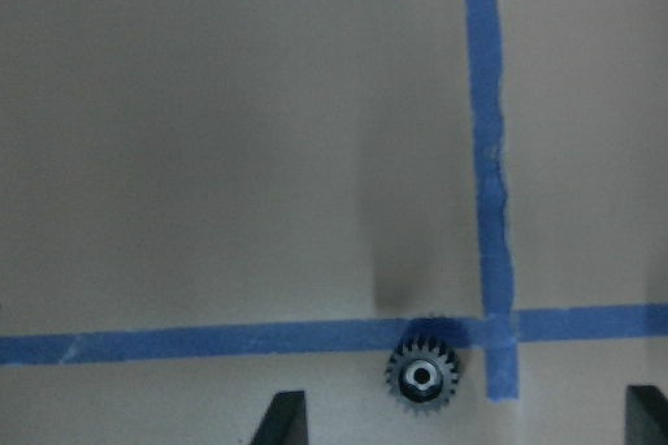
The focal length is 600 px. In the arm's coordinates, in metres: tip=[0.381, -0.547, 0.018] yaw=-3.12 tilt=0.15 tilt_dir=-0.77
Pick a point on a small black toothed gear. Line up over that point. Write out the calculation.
Small black toothed gear: at (424, 374)
Spot straight below the gripper: (466, 379)
Offset right in the image ≈ -0.013 m
Offset up in the image ≈ 0.002 m
Image right, in the arm's axes = (cos(yaw), sin(yaw)) = (cos(-3.12), sin(-3.12)) = (-1.000, -0.022)
Image up, in the arm's axes = (-sin(yaw), cos(yaw)) = (0.022, -1.000)
Move = offset right × image right + offset up × image up = -0.013 × (-1.000, -0.022) + 0.002 × (0.022, -1.000) = (0.013, -0.002) m
New position = tip + move = (0.381, -0.547) + (0.013, -0.002) = (0.394, -0.549) m
Distance to move = √(0.013² + (-0.002)²) = 0.013 m
Lined up before the move (within 0.02 m)? 0.013 < 0.02, so yes
